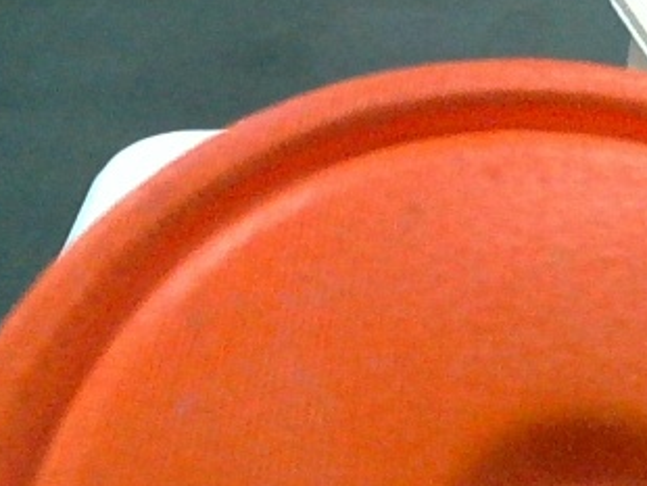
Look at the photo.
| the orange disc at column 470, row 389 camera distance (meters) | 0.073 |
